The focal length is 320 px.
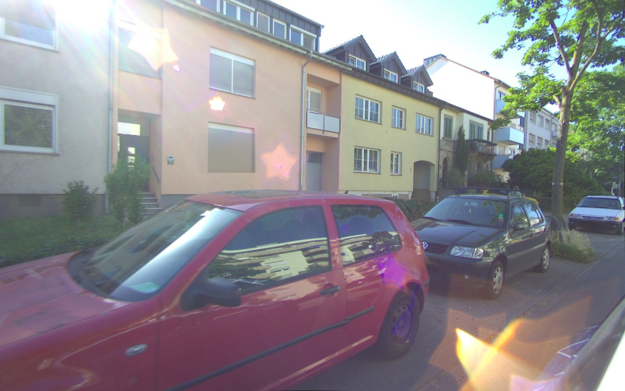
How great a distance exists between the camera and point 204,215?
2.13 m

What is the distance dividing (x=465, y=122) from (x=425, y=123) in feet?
16.9

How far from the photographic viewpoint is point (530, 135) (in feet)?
130

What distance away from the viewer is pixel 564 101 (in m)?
8.12

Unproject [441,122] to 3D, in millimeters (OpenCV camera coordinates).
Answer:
(10626, -5309, 25687)

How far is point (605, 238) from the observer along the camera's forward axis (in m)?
10.7

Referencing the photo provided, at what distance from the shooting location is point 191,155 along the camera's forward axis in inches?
508

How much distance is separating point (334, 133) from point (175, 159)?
349 inches

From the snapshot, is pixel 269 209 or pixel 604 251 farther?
pixel 604 251

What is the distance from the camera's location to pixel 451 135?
26.8 meters

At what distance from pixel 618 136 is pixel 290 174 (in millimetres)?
17679

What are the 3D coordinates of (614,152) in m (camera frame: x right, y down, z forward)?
(16.13, -1.99, 17.05)

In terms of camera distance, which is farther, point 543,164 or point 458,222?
point 543,164

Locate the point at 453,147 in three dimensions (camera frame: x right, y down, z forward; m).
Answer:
(12.13, -3.55, 27.00)

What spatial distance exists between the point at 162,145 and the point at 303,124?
7.00 meters

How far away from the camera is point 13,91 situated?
9.57 m

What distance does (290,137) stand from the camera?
16073 millimetres

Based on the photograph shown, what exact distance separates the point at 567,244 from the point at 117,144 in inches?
584

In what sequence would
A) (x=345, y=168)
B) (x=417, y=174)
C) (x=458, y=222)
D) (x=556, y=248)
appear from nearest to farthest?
1. (x=458, y=222)
2. (x=556, y=248)
3. (x=345, y=168)
4. (x=417, y=174)

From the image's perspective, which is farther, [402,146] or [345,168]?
[402,146]

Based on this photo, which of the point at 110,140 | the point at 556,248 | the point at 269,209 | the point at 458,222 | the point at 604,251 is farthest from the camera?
the point at 110,140

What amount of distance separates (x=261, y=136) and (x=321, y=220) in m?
11.4

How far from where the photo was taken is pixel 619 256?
769 cm
